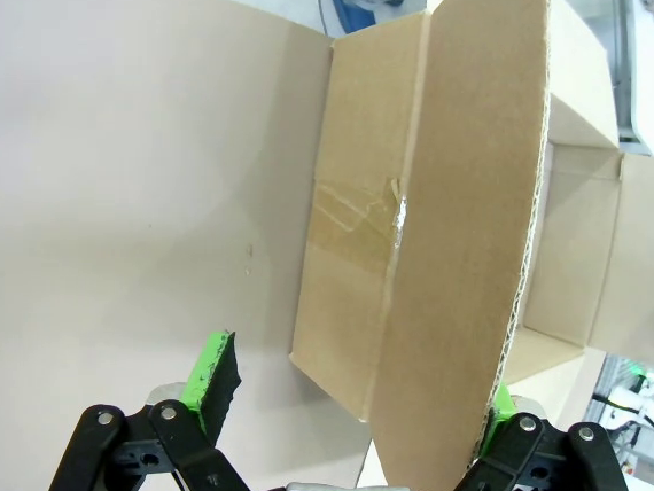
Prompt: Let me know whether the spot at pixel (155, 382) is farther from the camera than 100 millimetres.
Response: yep

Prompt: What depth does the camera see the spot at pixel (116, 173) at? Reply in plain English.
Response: By my estimate, the spot at pixel (116, 173) is 238 millimetres from the camera.

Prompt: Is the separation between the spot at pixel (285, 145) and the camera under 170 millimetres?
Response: nope

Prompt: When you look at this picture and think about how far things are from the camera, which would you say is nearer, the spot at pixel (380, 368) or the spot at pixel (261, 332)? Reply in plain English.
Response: Comparing the spot at pixel (380, 368) with the spot at pixel (261, 332), the nearer to the camera is the spot at pixel (380, 368).

